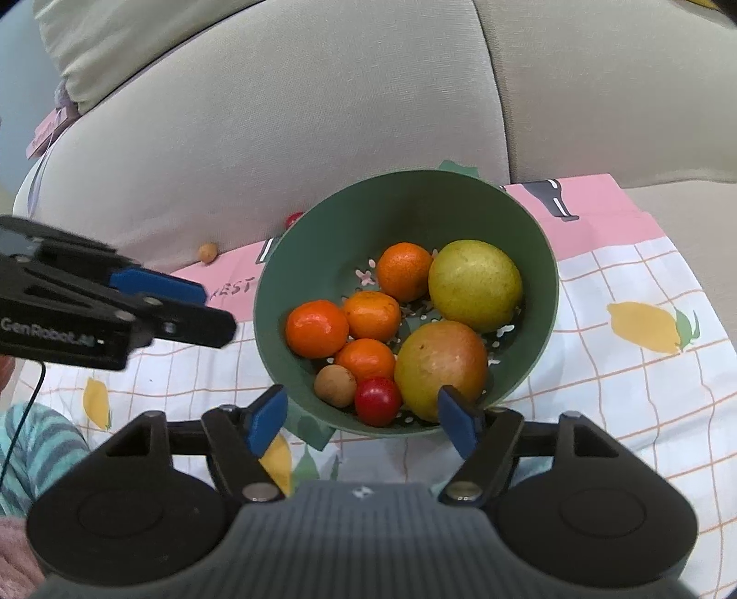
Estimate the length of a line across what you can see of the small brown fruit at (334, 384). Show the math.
Real size ≈ 2.6 cm
Edge pixels: (316, 375), (354, 395)
Size in the image = √((354 - 316)² + (395 - 375)²) = 43 px
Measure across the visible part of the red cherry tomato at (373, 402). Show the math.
Real size ≈ 2.8 cm
Edge pixels: (353, 402), (402, 402)
Size in the image = 402 - 353 = 49 px
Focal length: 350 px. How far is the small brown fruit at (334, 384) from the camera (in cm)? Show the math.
Depth = focal length · real size / size in the image = 350 · 2.6 / 43 = 21.2 cm
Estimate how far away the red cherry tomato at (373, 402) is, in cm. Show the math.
Depth = focal length · real size / size in the image = 350 · 2.8 / 49 = 20.0 cm
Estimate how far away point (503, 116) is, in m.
0.31
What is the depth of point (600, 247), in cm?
24.8
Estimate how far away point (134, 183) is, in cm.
36.7
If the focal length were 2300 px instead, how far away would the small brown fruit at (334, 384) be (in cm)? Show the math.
Depth = focal length · real size / size in the image = 2300 · 2.6 / 43 = 139.1 cm
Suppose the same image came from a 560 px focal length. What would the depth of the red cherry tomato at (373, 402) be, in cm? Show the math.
Depth = focal length · real size / size in the image = 560 · 2.8 / 49 = 32.0 cm
